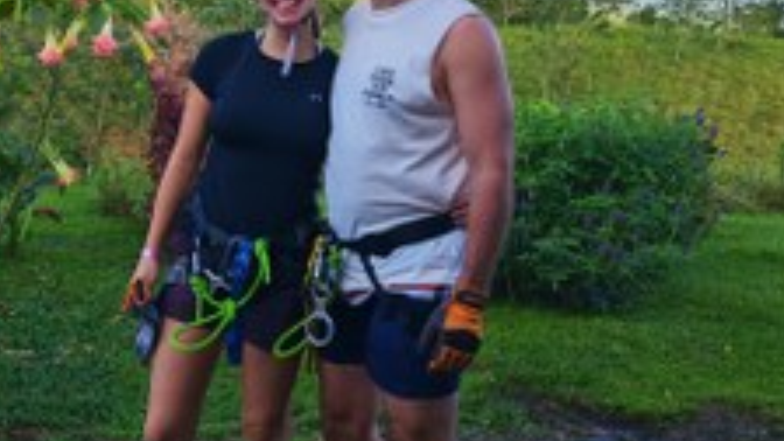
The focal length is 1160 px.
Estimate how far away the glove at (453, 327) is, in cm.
254.3
